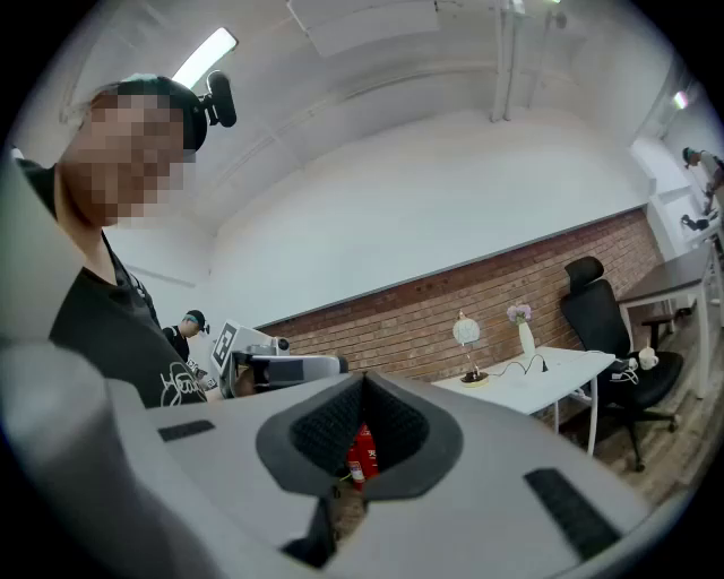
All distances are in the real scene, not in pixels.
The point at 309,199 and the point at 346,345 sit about 1.40 metres from each other.
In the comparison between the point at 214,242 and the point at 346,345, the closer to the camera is the point at 346,345.
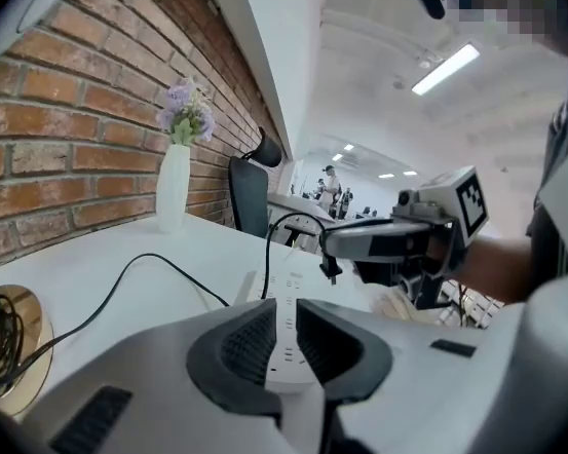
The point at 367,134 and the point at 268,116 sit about 2.41 metres from each other.
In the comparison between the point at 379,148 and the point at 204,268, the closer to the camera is the point at 204,268.
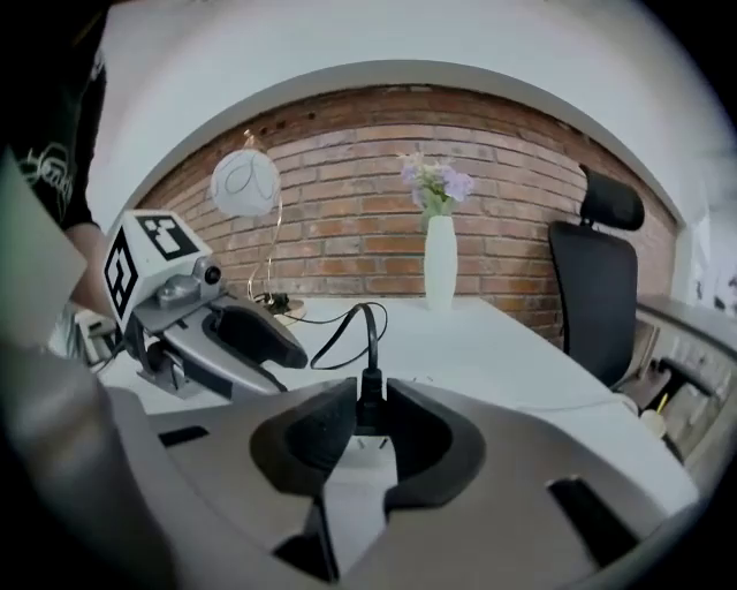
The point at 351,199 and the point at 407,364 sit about 0.47 metres from each other.
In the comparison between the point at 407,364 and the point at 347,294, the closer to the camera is the point at 407,364.
